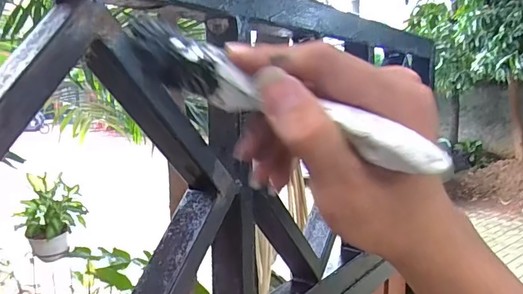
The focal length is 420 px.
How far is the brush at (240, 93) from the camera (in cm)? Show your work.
Opposite edges: (124, 31), (449, 169)
Actual span across the line of sight ≈ 16.9 cm
Span in the image = sqrt((449 - 124)^2 + (169 - 31)^2) = 353 px
Distance = focal length * actual span / span in the image = 420 * 16.9 / 353 = 20.1 cm
